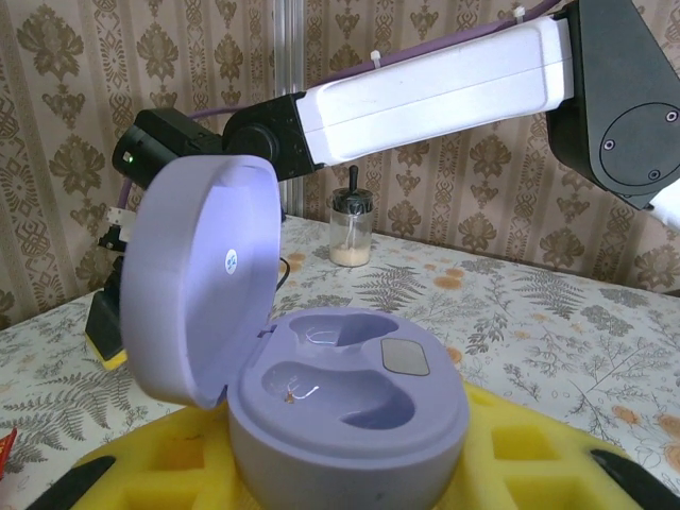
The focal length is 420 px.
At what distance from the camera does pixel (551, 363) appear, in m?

0.438m.

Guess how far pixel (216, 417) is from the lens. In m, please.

0.073m.

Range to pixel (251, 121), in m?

0.300m.

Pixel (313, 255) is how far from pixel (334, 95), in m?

0.408m.

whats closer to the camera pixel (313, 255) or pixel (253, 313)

Pixel (253, 313).

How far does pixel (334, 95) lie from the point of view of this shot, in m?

0.290m.

